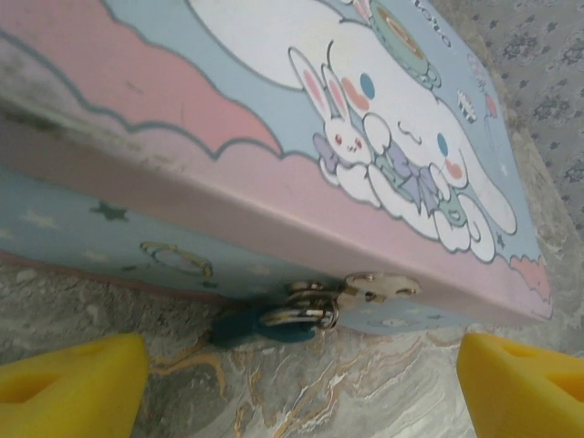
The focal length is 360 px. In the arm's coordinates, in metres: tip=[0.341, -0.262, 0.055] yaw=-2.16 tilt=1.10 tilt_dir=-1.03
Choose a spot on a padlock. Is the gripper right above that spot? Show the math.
Padlock: pixel (260, 328)
Where the gripper would land: (225, 366)
Error right in the image ≈ -0.004 m
Error up in the image ≈ 0.008 m
Image right, in the arm's axes = (cos(yaw), sin(yaw)) = (cos(-2.16), sin(-2.16)) = (-0.556, -0.831)
Image up, in the arm's axes = (-sin(yaw), cos(yaw)) = (0.831, -0.556)
Move = error right * image right + error up * image up = -0.004 * (-0.556, -0.831) + 0.008 * (0.831, -0.556) = (0.009, -0.001) m
Goal = tip + move = (0.341, -0.262) + (0.009, -0.001) = (0.350, -0.263) m
Distance to move = sqrt(0.009^2 + (-0.001)^2) = 0.009 m
Lined up (within 0.02 m)? 0.009 < 0.02, so yes
